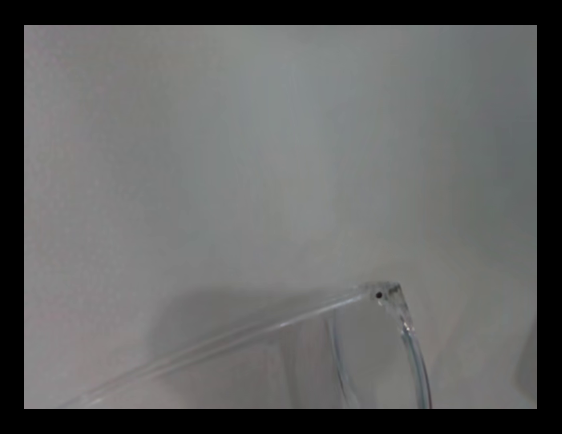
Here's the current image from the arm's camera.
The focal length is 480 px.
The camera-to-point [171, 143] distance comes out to 18.0 cm.
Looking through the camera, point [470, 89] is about 23.3 cm away.
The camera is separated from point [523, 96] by 24.7 cm.
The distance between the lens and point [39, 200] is 16.4 cm.
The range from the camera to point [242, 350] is 19.7 cm.
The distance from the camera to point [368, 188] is 21.5 cm.
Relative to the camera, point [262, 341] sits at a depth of 20.0 cm.
